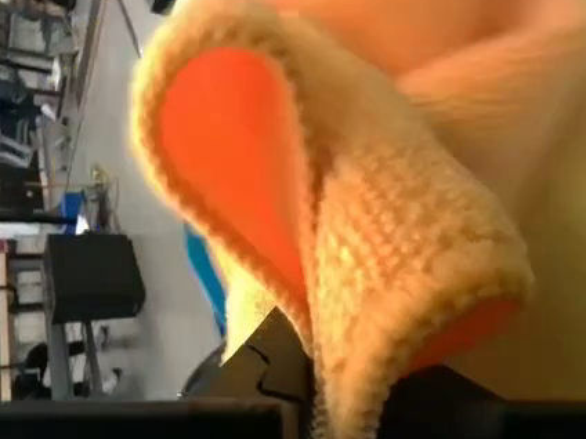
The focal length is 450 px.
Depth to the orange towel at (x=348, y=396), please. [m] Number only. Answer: 0.07
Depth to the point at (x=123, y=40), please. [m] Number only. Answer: 3.36
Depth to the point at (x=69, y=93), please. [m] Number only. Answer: 4.56
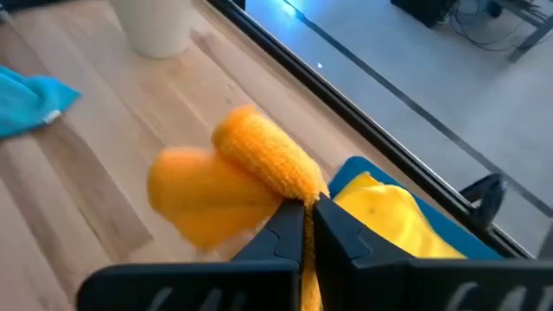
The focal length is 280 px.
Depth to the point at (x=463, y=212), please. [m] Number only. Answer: 0.39
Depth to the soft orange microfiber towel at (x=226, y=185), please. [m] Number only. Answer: 0.11
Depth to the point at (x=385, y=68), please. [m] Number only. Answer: 2.07
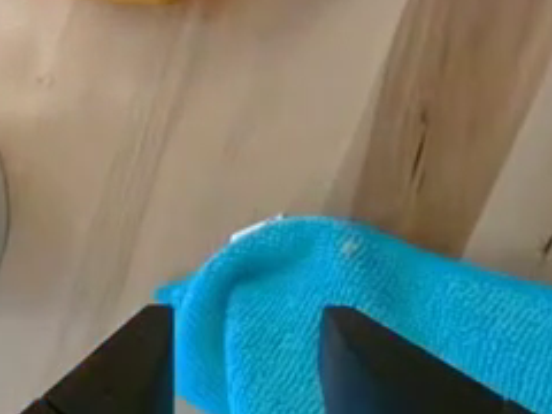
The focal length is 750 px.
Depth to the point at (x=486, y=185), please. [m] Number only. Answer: 0.21
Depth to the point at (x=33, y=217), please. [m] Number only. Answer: 0.30
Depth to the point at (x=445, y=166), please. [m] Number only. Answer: 0.21
